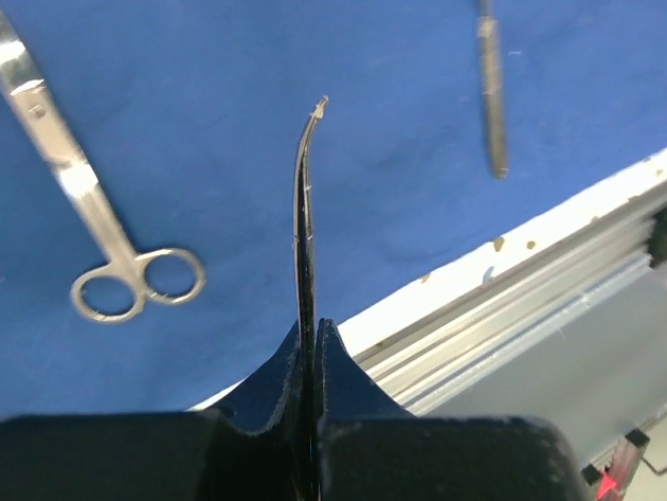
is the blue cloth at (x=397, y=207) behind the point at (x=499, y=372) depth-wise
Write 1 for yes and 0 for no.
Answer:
0
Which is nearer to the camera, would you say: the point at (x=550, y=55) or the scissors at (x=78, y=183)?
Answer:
scissors at (x=78, y=183)
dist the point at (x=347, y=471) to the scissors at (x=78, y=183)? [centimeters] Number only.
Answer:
15.9
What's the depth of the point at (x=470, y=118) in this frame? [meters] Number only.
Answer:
0.217
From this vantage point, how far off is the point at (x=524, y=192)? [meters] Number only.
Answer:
0.273
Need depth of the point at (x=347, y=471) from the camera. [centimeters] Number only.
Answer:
3.1
